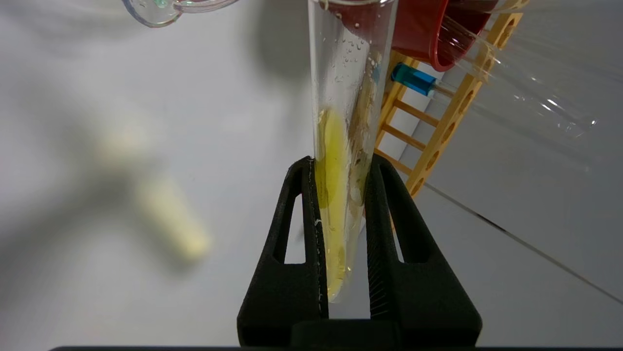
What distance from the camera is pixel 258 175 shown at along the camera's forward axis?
0.836 ft

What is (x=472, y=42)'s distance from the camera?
181mm

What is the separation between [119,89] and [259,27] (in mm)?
82

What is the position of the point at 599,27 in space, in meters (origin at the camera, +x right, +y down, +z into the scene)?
(0.334, -0.178, 0.368)

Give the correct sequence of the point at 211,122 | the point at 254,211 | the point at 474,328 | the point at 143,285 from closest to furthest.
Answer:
the point at 474,328 < the point at 211,122 < the point at 143,285 < the point at 254,211

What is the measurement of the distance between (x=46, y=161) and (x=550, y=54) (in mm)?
511

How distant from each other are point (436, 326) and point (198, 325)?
0.301 meters

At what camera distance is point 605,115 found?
1.223 feet

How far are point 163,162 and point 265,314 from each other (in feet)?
0.428

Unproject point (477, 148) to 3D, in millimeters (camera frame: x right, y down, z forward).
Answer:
(237, -45, 458)

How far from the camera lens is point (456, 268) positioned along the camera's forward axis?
1.628ft

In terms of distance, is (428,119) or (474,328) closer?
(474,328)

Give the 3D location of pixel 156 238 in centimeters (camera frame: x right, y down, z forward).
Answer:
(-10.2, 3.8, 20.4)

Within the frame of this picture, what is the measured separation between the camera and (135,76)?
0.464ft

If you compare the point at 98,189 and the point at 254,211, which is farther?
the point at 254,211

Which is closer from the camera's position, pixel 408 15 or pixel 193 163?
pixel 408 15

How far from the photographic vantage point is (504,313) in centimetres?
46.3

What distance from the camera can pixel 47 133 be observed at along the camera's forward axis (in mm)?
127

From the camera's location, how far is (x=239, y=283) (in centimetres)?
33.3

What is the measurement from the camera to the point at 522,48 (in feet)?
1.353

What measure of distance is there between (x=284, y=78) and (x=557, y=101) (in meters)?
0.376

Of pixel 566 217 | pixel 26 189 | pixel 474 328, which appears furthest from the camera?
pixel 566 217

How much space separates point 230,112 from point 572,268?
470mm
